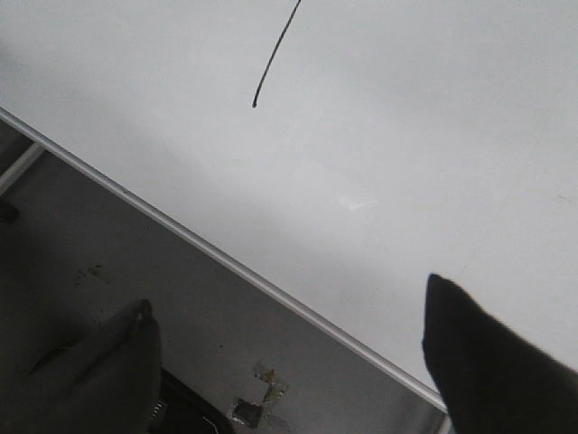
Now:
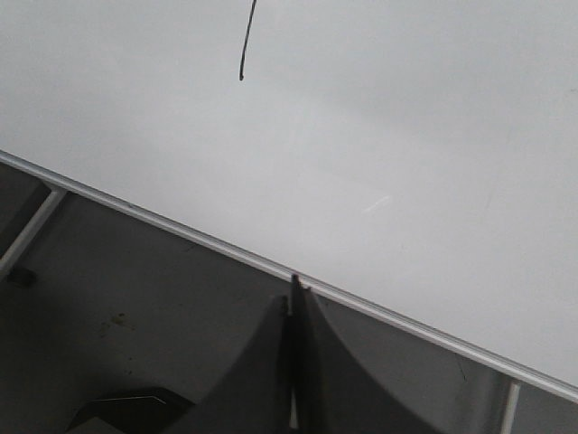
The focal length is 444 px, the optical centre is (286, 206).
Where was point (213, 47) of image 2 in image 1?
[232, 71]
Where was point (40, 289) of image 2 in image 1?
[21, 228]
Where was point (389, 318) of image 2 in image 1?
[353, 347]
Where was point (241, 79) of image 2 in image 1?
[254, 106]
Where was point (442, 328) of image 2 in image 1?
[399, 365]
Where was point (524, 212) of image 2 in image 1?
[493, 288]
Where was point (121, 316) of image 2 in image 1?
[98, 267]
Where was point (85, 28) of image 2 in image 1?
[107, 20]
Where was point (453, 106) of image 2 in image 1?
[449, 182]
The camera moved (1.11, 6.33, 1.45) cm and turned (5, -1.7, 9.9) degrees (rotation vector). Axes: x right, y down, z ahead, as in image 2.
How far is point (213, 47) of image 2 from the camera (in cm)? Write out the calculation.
Match in image 1: (232, 71)
Lens distortion: small
Corrected for the turn = (232, 71) rotated by (-5, 1.7, -9.9) degrees = (228, 122)
Shift in y = 122 − 47 = 75 px
Pixels from centre = 122 − 206 = -84 px
Depth = (focal length × move down − pixels from centre × move ahead) / shift = (444 × 6.33 − (-84) × 1.45) / 75 = (2810.52 − (-121.8)) / 75 = 2932.32 / 75 = 39.1 cm
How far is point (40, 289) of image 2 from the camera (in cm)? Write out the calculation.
Match in image 1: (21, 228)
Lens distortion: small
Corrected for the turn = (21, 228) rotated by (-5, 1.7, -9.9) degrees = (46, 310)
Shift in y = 310 − 289 = 21 px
Pixels from centre = 310 − 206 = 104 px
Depth = (focal length × move down − pixels from centre × move ahead) / shift = (444 × 6.33 − 104 × 1.45) / 21 = (2810.52 − 150.8) / 21 = 2659.72 / 21 = 126.7 cm
